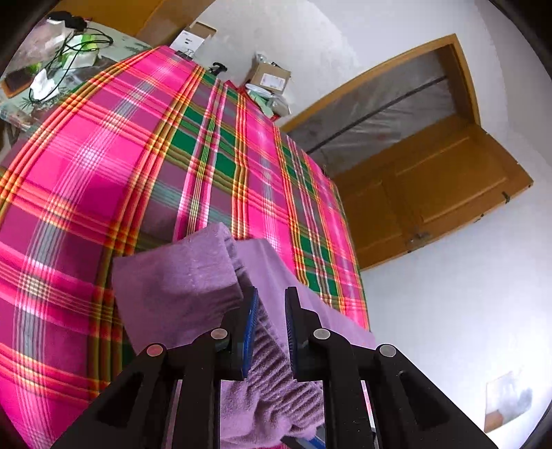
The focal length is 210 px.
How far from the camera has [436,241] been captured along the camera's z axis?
118.1cm

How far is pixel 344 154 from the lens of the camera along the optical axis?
179.2 cm

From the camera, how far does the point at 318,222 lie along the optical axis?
0.500m

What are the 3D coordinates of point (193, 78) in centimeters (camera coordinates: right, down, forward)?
(-17.8, -34.5, 34.1)

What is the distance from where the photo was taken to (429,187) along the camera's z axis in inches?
46.31

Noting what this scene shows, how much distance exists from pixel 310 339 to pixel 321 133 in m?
1.845

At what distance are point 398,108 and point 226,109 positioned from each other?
168.7 centimetres

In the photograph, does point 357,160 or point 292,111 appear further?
point 357,160

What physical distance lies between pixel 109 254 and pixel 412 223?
1.474 metres

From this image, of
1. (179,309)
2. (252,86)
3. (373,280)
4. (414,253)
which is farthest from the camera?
(373,280)

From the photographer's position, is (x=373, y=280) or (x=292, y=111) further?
(x=373, y=280)

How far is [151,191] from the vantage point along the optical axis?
197 millimetres

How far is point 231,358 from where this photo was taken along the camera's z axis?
69mm

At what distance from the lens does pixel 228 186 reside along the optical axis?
0.978 ft

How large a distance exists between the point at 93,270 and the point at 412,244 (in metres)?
1.408

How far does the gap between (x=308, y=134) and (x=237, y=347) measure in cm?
183.9

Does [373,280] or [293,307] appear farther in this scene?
[373,280]

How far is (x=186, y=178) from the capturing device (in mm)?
244

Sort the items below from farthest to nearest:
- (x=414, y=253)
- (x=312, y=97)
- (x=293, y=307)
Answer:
(x=414, y=253) > (x=312, y=97) > (x=293, y=307)

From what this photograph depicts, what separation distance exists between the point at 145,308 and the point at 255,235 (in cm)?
19.8

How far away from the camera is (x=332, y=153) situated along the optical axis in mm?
1794

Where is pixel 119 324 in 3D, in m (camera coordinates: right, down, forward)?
(-0.125, 0.070, 0.126)

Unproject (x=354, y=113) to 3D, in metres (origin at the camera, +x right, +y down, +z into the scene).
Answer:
(0.646, -1.011, 1.438)
